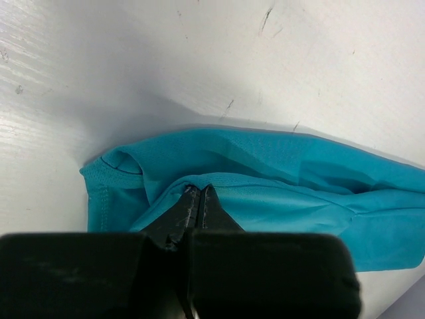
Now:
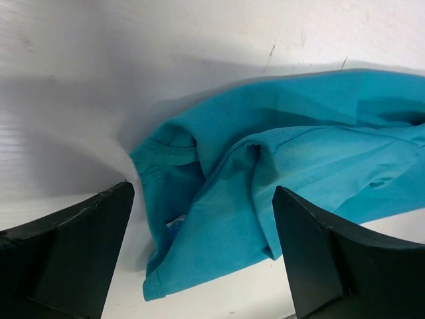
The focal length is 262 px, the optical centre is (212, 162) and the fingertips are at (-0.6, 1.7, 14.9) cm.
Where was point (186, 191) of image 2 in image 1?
[131, 213]
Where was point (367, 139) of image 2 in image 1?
[304, 198]
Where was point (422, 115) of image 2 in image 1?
[363, 185]
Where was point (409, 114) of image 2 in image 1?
[351, 182]
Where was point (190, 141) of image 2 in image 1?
[138, 169]
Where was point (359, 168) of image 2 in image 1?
[296, 224]
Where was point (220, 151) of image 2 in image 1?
[165, 183]
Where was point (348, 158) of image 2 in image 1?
[285, 213]
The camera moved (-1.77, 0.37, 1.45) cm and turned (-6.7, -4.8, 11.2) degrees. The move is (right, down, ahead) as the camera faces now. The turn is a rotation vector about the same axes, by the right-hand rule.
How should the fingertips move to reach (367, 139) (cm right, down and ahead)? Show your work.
Match in image 1: (304, 198)
Lens distortion: small
Corrected for the turn = (304, 198) rotated by (6.7, 4.8, -11.2) degrees = (331, 147)
Shift in x = 331 − 367 = -36 px
Pixels from centre = 331 − 212 = 119 px
Depth = (focal length × move right − pixels from centre × move ahead) ÷ shift = (262 × (-1.77) − 119 × 1.45) ÷ (-36) = (-463.74 − 172.55) ÷ (-36) = -636.29 ÷ (-36) = 17.7 cm
Right of the camera = (x − centre x) × depth ÷ focal length = (367 − 212) × 17.7 ÷ 262 = 10.5 cm
Down from the camera = (y − centre y) × depth ÷ focal length = (139 − 162) × 17.7 ÷ 262 = -1.6 cm
Offset = (right, down, depth) − fingertips = (10.5, -1.6, 17.7) − (-0.6, 1.7, 14.9) = (11.1, -3.3, 2.8) cm
Between the fingers? no
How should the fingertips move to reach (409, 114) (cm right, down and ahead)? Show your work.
Match in image 1: (351, 182)
Lens distortion: small
Corrected for the turn = (351, 182) rotated by (6.7, 4.8, -11.2) degrees = (379, 121)
Shift in x = 379 − 409 = -30 px
Pixels from centre = 379 − 212 = 167 px
Depth = (focal length × move right − pixels from centre × move ahead) ÷ shift = (262 × (-1.77) − 167 × 1.45) ÷ (-30) = (-463.74 − 242.15) ÷ (-30) = -705.89 ÷ (-30) = 23.5 cm
Right of the camera ≈ 17.9 cm
Down from the camera ≈ -4.3 cm
Offset = (right, down, depth) − fingertips = (17.9, -4.3, 23.5) − (-0.6, 1.7, 14.9) = (18.5, -6.0, 8.6) cm
Between the fingers? no
